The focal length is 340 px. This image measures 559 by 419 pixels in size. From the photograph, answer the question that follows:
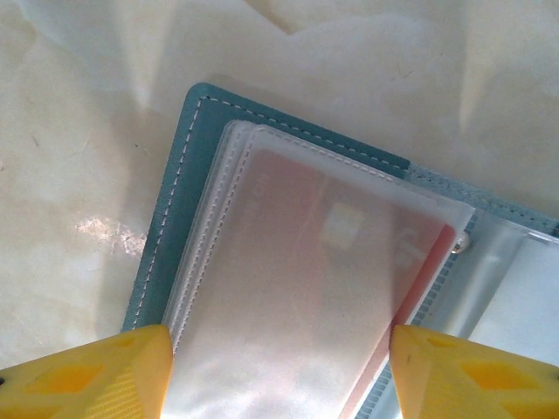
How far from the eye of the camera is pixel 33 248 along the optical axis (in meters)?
0.10

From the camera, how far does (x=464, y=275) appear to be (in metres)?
0.09

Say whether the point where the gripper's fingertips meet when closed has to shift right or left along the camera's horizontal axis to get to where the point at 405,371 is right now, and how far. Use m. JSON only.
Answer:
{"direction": "right", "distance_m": 0.030}

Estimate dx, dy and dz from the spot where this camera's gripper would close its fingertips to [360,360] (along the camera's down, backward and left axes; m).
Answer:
(0.006, -0.002, -0.022)

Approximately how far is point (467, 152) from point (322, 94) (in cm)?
4.1

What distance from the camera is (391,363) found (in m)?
0.09

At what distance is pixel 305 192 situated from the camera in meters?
0.08

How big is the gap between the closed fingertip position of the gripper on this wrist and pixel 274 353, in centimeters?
0.5

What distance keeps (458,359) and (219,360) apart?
0.06 meters

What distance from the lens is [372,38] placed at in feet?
0.28

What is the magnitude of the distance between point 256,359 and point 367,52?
0.09 m

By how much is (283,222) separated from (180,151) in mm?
32

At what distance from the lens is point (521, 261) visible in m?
0.09

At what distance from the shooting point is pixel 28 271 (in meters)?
0.10

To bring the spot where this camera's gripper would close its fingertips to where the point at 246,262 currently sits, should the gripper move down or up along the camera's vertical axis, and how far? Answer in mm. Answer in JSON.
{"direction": "up", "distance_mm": 23}

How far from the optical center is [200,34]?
8.5 cm

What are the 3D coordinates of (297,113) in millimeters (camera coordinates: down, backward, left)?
(-26, -89, -5)

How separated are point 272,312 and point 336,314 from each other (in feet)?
0.06

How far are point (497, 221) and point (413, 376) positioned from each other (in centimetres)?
4.3

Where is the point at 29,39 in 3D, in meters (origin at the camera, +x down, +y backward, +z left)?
(-0.044, -0.086, 0.064)

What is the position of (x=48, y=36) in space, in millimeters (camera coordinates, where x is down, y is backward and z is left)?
(-45, -86, 59)

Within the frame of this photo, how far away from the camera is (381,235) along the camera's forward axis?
0.279ft
